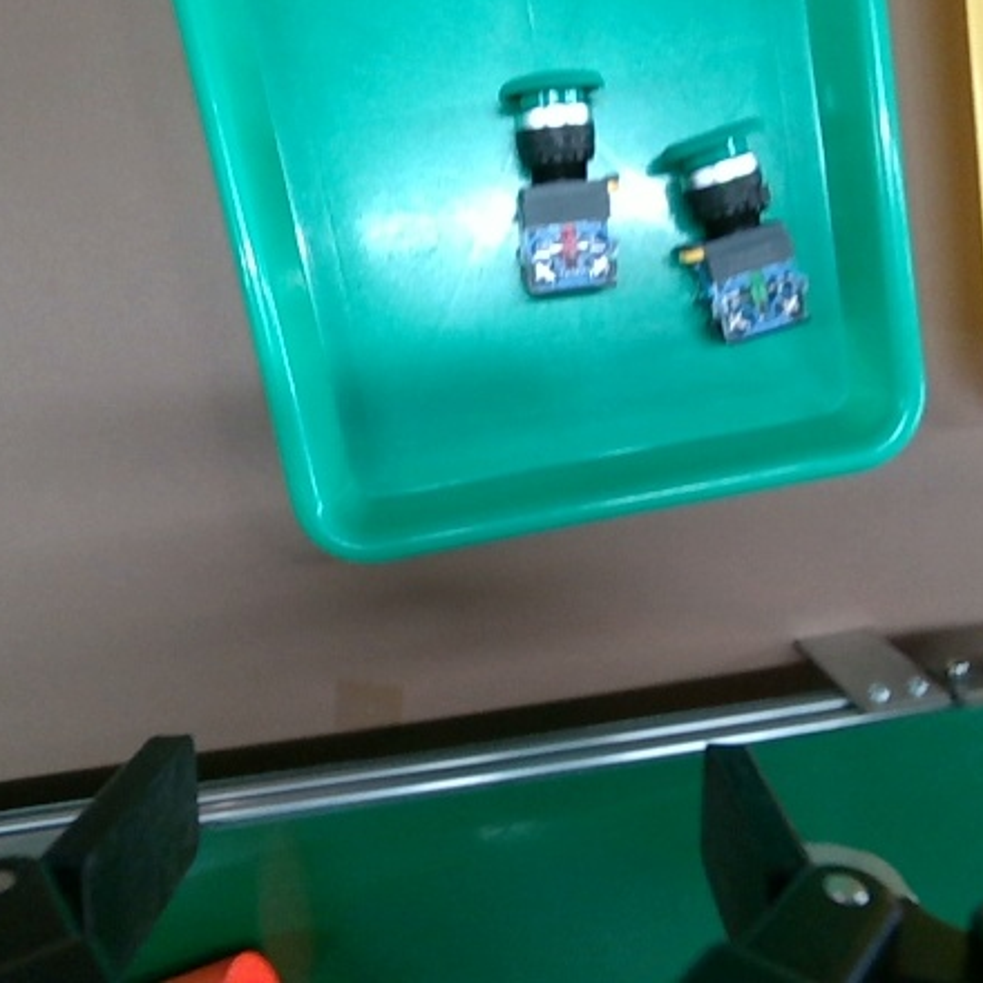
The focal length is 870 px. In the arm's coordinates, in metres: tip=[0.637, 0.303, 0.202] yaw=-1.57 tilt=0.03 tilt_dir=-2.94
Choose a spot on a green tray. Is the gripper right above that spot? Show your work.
Green tray: pixel (376, 358)
Spot straight below the gripper: (480, 534)
Error right in the picture ≈ -0.042 m
Error up in the picture ≈ 0.069 m
Picture right, in the arm's axes = (cos(yaw), sin(yaw)) = (cos(-1.57), sin(-1.57)) = (0.001, -1.000)
Picture up, in the arm's axes = (-sin(yaw), cos(yaw)) = (1.000, 0.001)
Move = error right · picture right + error up · picture up = -0.042 · (0.001, -1.000) + 0.069 · (1.000, 0.001) = (0.069, 0.042) m
New position = tip + move = (0.637, 0.303) + (0.069, 0.042) = (0.706, 0.345) m
Distance to move = √(0.069² + 0.042²) = 0.081 m
Lined up (within 0.02 m)? 0.081 ≥ 0.02, so no
